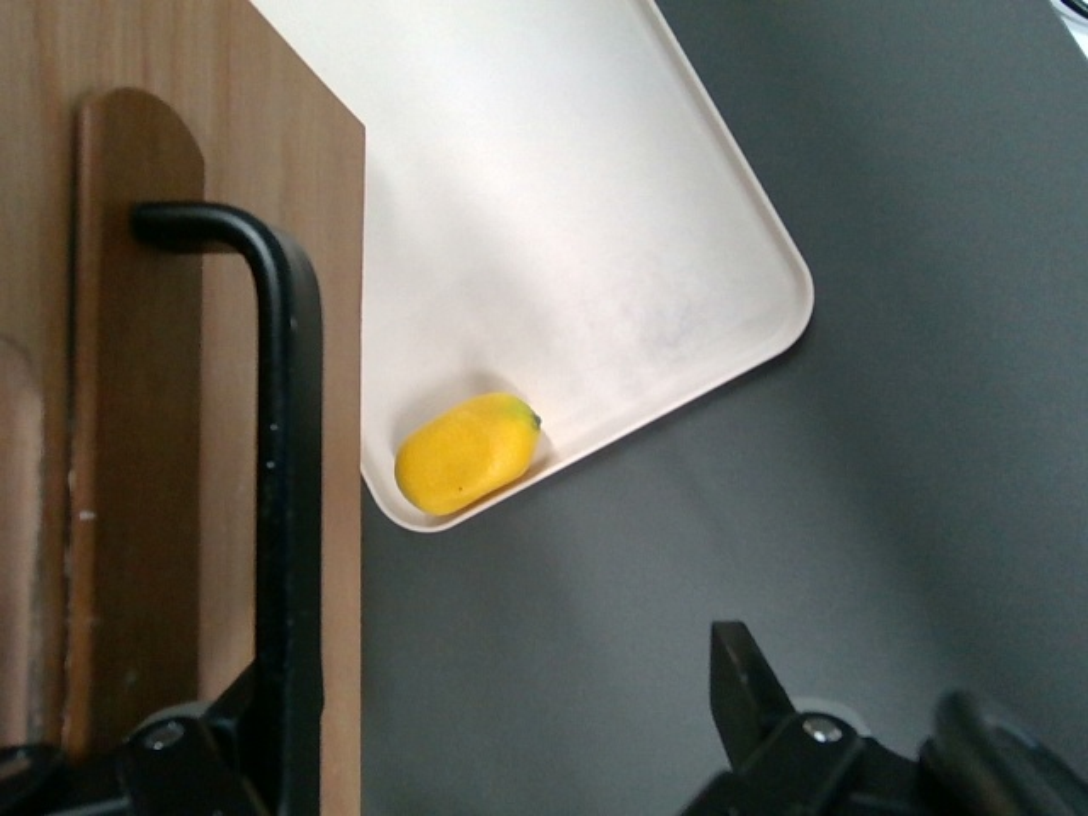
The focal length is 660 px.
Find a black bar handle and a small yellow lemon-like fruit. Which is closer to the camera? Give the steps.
Black bar handle: pixel (291, 493), depth ≈ 11.2 cm
Small yellow lemon-like fruit: pixel (468, 453), depth ≈ 33.4 cm
Compare the depths: 11.2 < 33.4
Answer: black bar handle
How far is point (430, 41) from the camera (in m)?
0.380
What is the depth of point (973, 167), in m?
0.333
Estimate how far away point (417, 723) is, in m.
0.388
